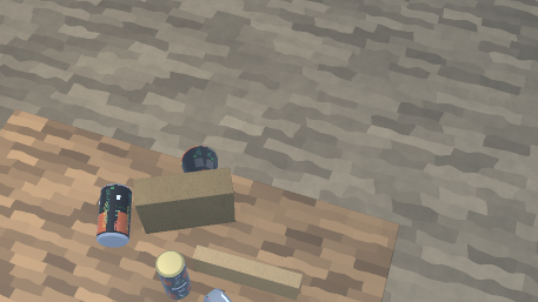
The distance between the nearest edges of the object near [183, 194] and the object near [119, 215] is 2.3 cm.
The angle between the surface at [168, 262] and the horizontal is 0°.
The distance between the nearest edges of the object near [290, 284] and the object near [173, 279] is 2.2 cm.
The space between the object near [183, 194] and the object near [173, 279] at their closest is 10.3 cm.
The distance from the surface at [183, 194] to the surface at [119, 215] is 15.3 cm.
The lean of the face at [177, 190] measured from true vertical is 90°.
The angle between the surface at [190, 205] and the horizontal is 89°.
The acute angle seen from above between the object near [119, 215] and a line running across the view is 86°.
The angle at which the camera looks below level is 56°.
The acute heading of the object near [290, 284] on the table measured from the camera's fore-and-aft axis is 77°.
